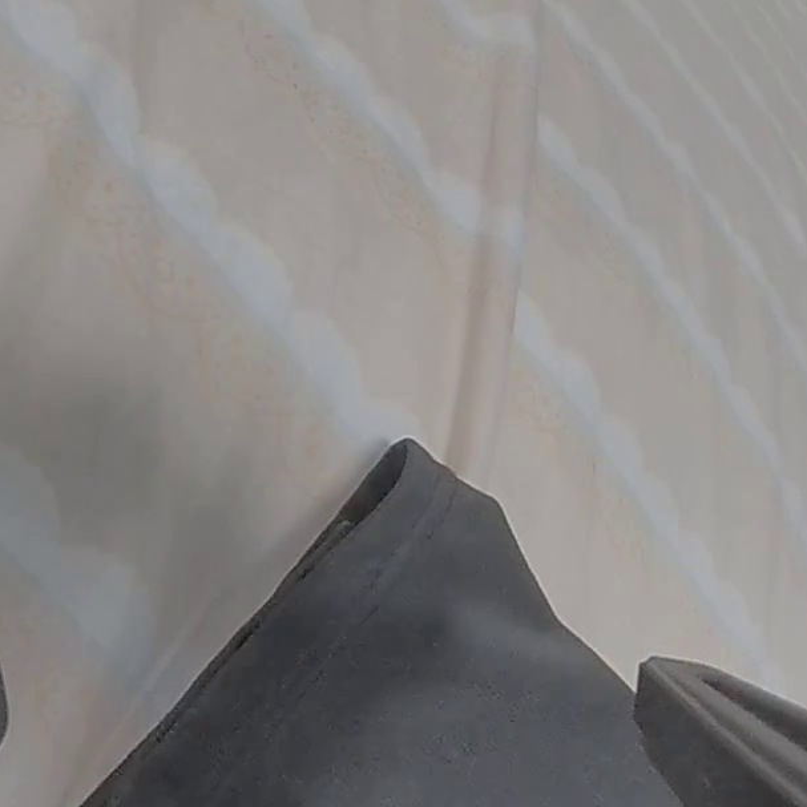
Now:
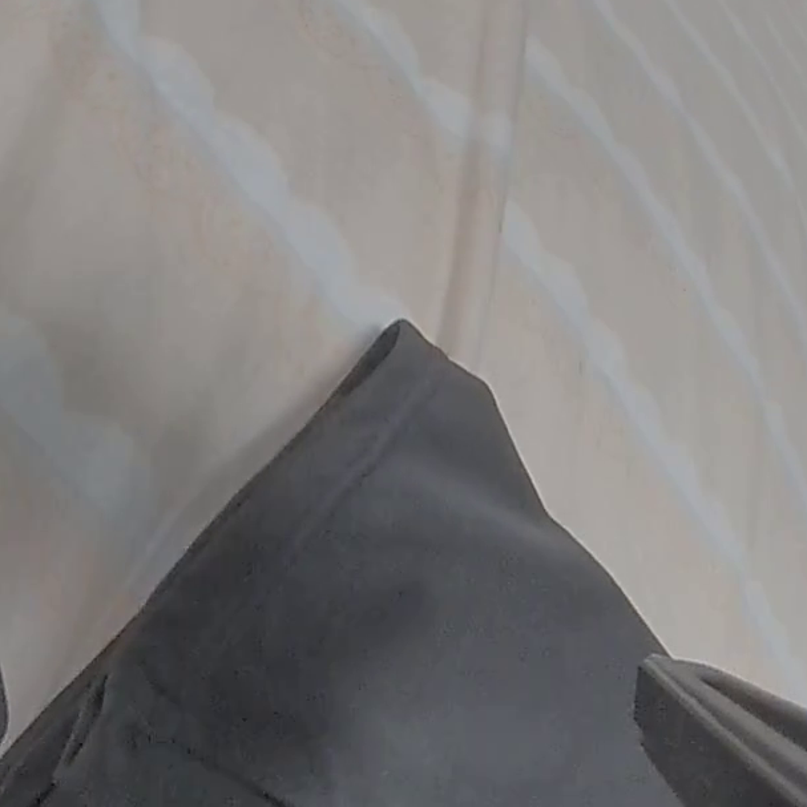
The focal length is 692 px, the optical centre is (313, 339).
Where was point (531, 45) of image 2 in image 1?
[542, 127]
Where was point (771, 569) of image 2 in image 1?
[788, 652]
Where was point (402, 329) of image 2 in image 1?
[410, 448]
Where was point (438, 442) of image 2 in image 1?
[446, 563]
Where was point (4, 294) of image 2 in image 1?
out of view
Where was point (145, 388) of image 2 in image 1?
[144, 518]
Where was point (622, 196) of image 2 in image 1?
[637, 280]
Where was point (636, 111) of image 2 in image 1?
[649, 187]
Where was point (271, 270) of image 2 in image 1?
[275, 387]
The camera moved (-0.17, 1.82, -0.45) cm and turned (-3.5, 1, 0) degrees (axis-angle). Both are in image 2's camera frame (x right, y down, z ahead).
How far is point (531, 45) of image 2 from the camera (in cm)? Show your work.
In image 1: (542, 127)
Lens distortion: too large to triangulate
Depth ~ 24.8 cm
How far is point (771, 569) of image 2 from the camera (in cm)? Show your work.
In image 1: (788, 652)
Lens distortion: too large to triangulate
Depth ~ 26.4 cm
